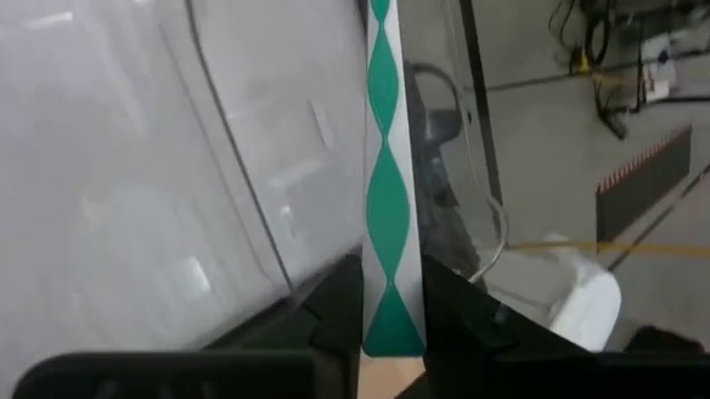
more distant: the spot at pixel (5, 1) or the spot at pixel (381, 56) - The spot at pixel (5, 1)
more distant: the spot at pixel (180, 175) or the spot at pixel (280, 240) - The spot at pixel (280, 240)
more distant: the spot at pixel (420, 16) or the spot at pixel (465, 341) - The spot at pixel (420, 16)
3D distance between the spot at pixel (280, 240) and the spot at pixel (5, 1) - 205 mm
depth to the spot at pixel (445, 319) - 76 mm
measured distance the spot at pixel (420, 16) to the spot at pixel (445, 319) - 293 mm
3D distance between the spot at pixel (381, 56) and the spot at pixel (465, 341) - 84 mm
